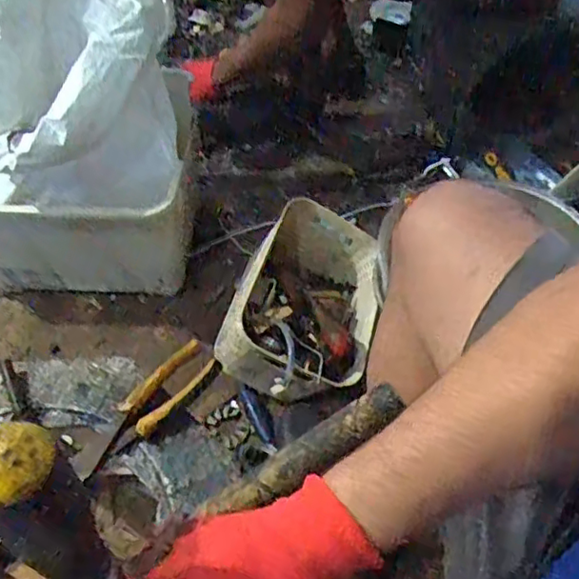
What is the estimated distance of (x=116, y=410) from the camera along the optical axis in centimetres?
57.3

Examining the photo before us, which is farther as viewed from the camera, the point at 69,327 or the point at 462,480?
the point at 69,327

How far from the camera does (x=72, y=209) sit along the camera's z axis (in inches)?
34.43

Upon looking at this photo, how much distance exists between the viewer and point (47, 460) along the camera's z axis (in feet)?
0.772

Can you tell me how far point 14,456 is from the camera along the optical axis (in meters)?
0.227

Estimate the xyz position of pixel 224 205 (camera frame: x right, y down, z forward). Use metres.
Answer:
(-0.127, -0.164, 1.196)

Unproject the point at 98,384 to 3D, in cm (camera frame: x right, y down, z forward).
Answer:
(-18.8, 9.3, 60.6)

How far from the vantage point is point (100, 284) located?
1088 millimetres

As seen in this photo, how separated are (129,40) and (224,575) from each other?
68.1cm

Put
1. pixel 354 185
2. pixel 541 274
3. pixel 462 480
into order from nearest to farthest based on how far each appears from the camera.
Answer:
pixel 462 480
pixel 541 274
pixel 354 185

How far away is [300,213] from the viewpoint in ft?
3.307

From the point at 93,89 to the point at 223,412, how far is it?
500mm

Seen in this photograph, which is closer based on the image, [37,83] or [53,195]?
[53,195]

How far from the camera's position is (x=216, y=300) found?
106.9 centimetres

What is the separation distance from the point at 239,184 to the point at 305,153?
153 mm

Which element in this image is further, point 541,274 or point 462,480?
point 541,274

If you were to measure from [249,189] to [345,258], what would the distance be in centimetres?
35.7

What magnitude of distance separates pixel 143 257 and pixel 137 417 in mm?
505

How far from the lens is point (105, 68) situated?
76.3cm

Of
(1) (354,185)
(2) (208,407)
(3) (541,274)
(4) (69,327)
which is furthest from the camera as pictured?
(1) (354,185)

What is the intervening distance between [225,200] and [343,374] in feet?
1.641

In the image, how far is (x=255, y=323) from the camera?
0.886m

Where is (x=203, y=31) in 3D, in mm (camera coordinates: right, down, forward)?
(-220, -659, 1574)
